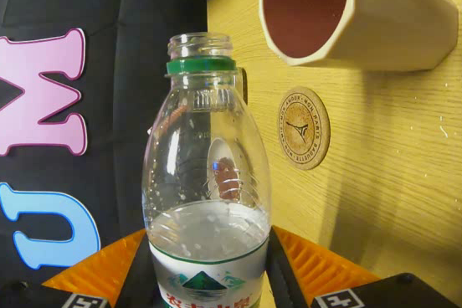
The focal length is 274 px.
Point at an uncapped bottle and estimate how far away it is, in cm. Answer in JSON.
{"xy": [206, 185], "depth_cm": 10.4}
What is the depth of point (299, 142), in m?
0.287
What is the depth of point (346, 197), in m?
0.216
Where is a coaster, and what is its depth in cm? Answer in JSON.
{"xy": [304, 128], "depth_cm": 27.7}
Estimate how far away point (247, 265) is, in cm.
10.5
